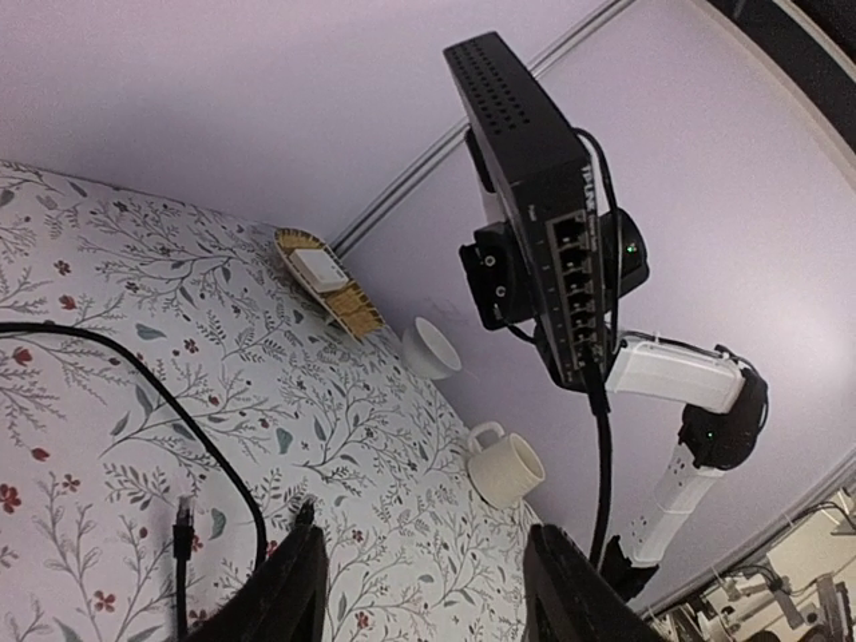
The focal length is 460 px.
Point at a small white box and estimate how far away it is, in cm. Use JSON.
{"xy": [316, 266], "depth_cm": 66.9}
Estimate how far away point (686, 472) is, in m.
0.47
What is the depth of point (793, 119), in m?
0.65
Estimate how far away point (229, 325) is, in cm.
46.3
